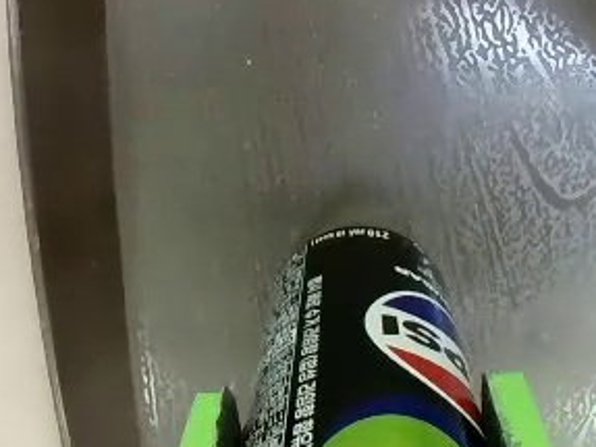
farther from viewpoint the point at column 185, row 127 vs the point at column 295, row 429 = the point at column 185, row 127
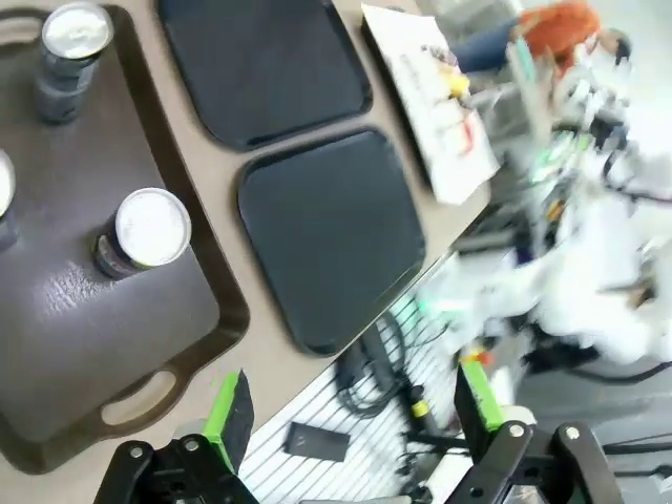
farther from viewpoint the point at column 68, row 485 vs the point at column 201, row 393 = the point at column 201, row 393
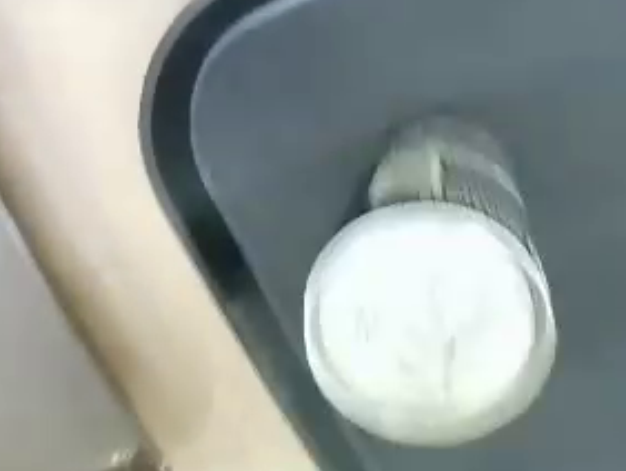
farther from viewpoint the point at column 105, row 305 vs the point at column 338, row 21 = the point at column 105, row 305
